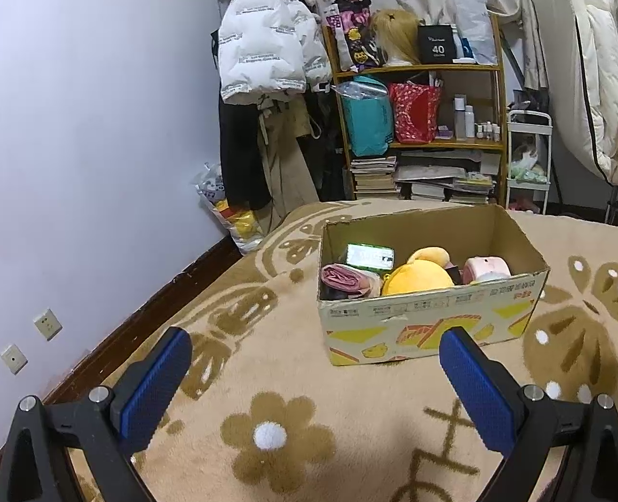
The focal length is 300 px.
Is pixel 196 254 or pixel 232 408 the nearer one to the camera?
pixel 232 408

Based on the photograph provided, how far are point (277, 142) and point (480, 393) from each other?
1230 millimetres

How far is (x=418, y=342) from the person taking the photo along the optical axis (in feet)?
0.971

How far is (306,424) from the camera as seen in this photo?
271 mm

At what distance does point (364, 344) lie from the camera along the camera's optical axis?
0.982ft

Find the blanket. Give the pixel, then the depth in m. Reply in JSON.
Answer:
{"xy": [272, 393], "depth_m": 0.311}

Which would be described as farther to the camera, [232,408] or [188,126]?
[188,126]

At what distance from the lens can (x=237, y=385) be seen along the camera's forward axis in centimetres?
32.6

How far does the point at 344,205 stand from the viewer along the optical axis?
72.8 cm

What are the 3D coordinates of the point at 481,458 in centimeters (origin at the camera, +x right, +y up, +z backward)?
(15.9, -19.5, -19.3)

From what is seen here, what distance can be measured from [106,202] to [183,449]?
0.997 meters

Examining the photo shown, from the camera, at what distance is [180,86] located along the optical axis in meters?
1.094

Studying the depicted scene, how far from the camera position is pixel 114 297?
991 millimetres

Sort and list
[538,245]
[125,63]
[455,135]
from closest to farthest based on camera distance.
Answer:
[538,245]
[125,63]
[455,135]

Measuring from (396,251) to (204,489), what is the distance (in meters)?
0.374

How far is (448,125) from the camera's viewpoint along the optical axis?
1.165 metres

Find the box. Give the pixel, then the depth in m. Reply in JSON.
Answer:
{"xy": [427, 320], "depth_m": 0.272}

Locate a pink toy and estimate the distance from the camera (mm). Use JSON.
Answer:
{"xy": [487, 269], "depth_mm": 323}

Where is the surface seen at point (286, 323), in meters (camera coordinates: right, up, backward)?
(-0.032, -0.099, -0.400)

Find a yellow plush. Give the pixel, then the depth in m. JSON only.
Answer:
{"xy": [417, 279], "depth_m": 0.301}

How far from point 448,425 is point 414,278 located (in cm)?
16.2

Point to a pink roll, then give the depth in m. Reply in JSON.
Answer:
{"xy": [342, 279], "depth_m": 0.291}
